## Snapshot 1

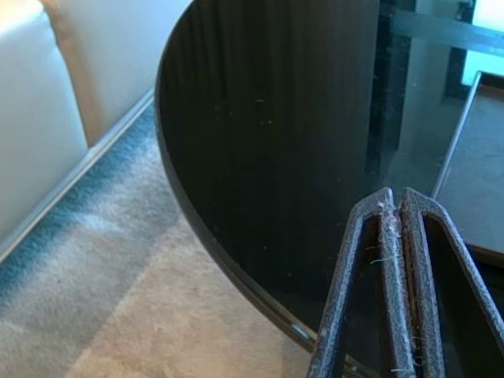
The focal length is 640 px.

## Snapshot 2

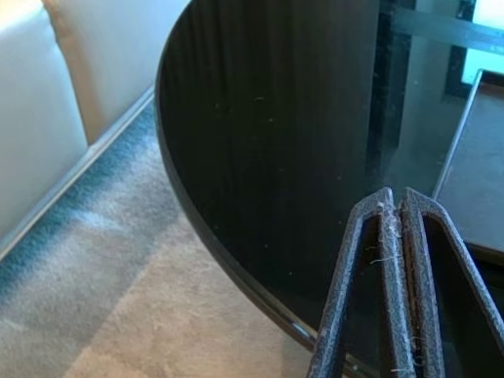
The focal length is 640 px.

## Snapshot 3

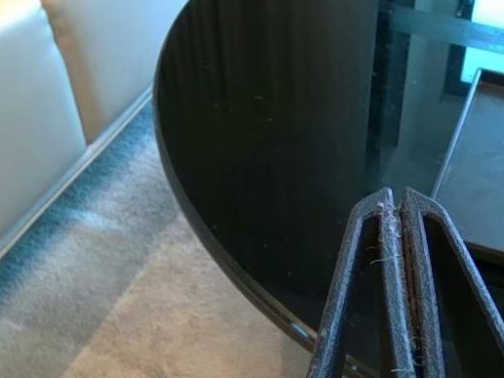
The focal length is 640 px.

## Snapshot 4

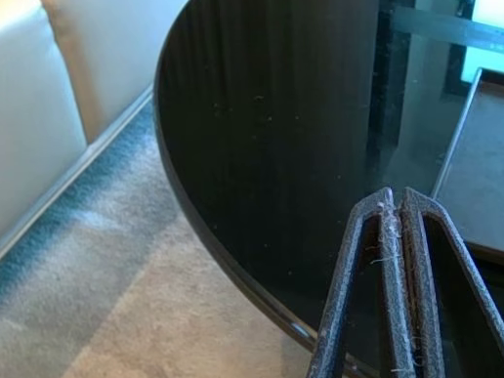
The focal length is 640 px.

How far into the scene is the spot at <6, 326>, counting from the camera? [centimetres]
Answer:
99.5 centimeters.
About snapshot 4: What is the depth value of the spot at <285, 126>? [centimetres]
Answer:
60.0 centimeters.
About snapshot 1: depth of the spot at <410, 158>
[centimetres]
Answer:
56.7 centimeters.
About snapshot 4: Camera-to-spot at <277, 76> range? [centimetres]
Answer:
65.9 centimeters.
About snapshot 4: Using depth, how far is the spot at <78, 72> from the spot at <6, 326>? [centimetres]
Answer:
39.2 centimeters.
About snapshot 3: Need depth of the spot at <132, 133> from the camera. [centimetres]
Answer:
130.8 centimeters.
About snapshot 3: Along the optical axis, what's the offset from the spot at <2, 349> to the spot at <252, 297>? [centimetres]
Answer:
-50.4 centimeters.
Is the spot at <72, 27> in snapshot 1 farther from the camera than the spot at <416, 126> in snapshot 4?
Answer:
Yes.
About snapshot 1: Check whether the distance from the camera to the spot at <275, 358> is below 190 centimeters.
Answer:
Yes.
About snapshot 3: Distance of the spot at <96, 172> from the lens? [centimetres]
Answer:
123.5 centimeters.
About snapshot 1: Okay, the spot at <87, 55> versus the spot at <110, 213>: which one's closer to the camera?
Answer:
The spot at <87, 55>.
